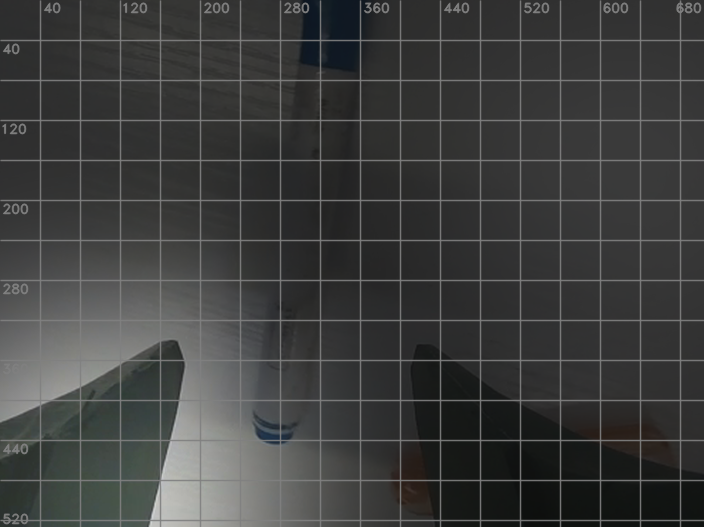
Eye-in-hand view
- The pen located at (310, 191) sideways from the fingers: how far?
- right by 0.004 meters
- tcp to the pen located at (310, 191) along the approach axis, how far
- 0.035 meters
